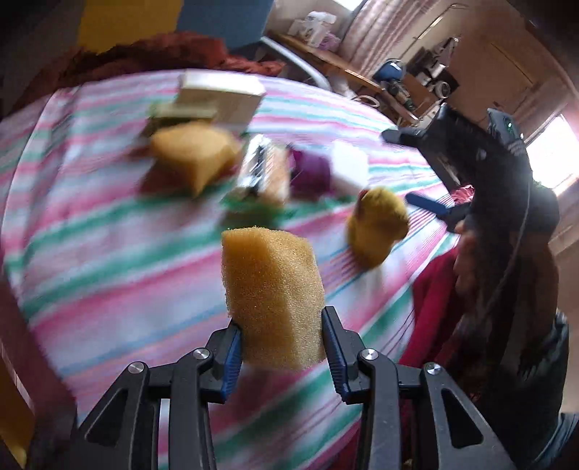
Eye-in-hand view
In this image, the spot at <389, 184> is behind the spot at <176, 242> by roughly 0.194 metres.
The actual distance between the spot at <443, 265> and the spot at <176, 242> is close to 0.283 metres.
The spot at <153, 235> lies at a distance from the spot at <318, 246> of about 0.141 metres.
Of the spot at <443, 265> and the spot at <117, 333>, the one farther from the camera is the spot at <443, 265>.
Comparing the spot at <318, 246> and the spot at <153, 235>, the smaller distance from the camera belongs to the spot at <153, 235>.
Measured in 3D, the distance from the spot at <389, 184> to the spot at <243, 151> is 0.263 metres.
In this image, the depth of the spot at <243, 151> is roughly 0.199 metres.
